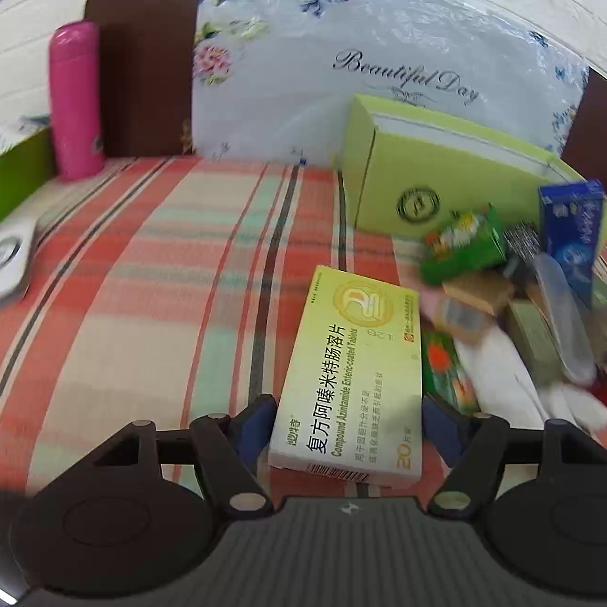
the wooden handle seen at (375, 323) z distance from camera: Not in the image.
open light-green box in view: Yes.
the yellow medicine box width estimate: 57 millimeters.
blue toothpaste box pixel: (574, 229)
